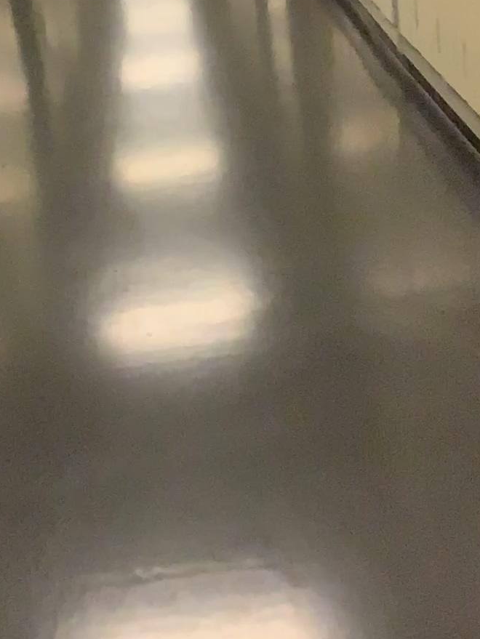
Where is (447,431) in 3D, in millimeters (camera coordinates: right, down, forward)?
(419, 223, 2426)

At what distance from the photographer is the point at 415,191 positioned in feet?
11.7

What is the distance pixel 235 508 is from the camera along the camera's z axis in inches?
89.5

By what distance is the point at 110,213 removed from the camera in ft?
12.0

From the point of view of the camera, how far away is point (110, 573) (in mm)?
2139

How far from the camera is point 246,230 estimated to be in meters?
3.42

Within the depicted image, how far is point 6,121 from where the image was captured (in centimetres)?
464

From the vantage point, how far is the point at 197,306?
3.02 meters

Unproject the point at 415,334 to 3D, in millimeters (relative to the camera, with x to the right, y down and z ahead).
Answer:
(412, 30, 2790)

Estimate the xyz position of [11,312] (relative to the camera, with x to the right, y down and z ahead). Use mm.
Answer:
(-612, -19, 3099)

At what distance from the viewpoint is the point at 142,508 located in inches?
90.5

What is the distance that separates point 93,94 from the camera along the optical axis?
484 cm
